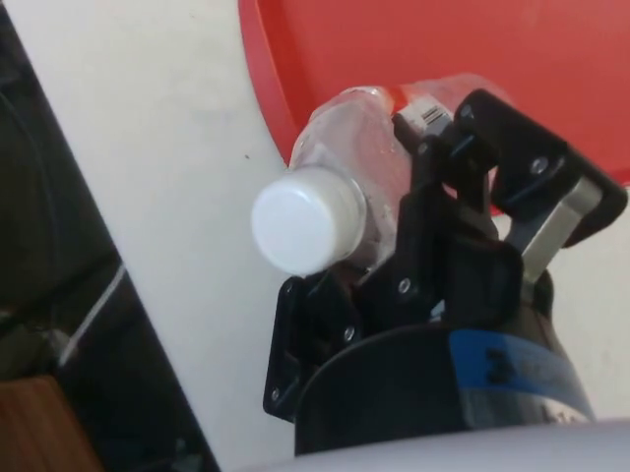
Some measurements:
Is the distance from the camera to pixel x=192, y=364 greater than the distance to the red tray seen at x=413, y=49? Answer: yes
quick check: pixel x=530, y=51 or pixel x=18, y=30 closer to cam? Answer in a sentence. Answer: From the camera's viewpoint, the closer of pixel x=530, y=51 and pixel x=18, y=30 is pixel x=530, y=51.
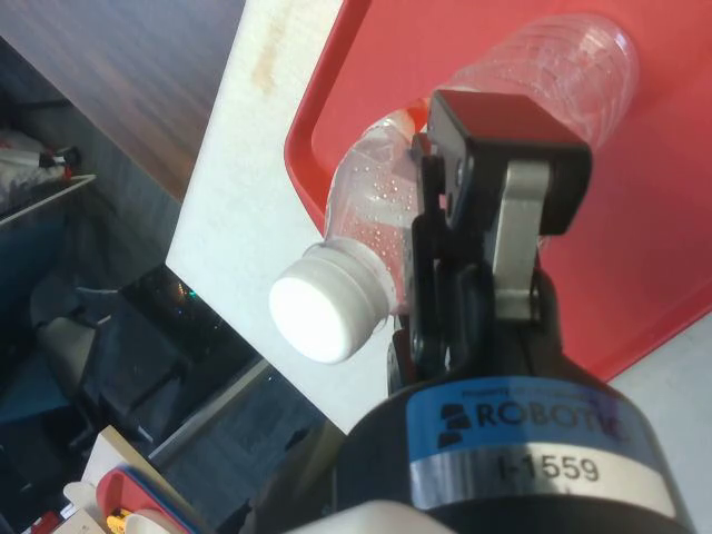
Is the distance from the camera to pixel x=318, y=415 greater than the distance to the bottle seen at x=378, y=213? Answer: yes
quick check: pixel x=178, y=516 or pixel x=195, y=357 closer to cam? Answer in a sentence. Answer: From the camera's viewpoint, the closer of pixel x=178, y=516 and pixel x=195, y=357 is pixel x=178, y=516.
